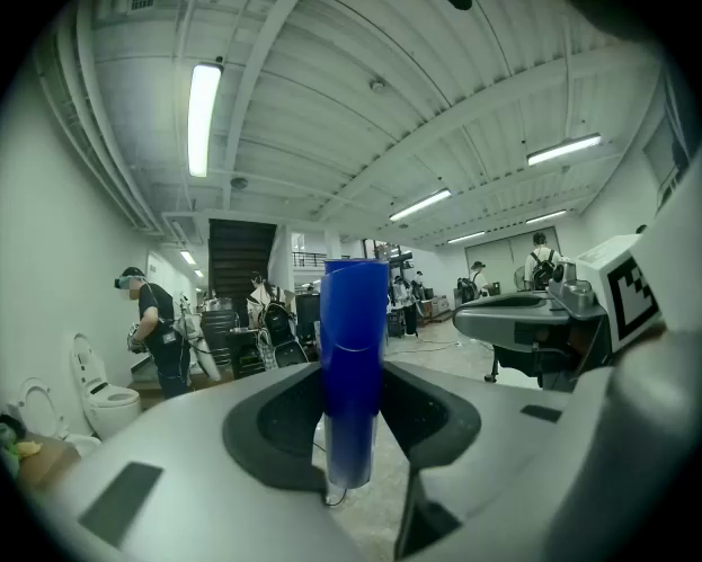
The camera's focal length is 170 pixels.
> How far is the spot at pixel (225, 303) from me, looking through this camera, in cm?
326.7 centimetres.
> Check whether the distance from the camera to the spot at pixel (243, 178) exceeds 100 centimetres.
Yes.
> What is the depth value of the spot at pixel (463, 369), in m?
2.245 metres.
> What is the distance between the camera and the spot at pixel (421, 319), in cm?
533.5 centimetres.
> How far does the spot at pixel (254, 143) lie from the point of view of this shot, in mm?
1429 millimetres.
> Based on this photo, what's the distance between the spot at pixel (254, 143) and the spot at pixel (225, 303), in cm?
321.7 centimetres.
